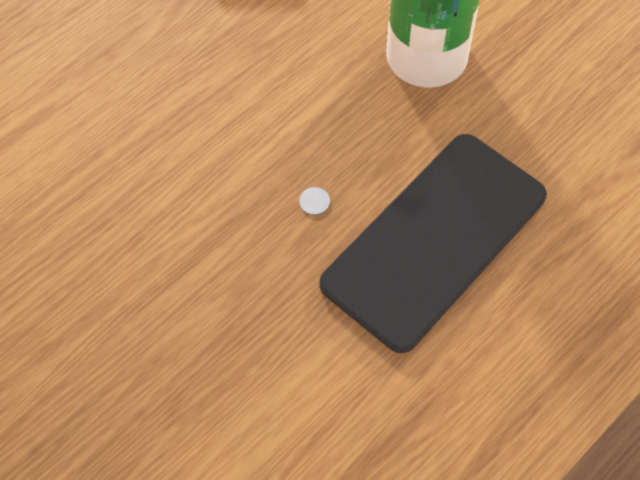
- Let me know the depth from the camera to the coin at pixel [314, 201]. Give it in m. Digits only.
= 0.655
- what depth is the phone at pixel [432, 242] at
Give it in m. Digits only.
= 0.633
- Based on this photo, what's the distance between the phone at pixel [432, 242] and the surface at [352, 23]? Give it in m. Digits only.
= 0.195
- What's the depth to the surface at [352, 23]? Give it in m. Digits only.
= 0.725
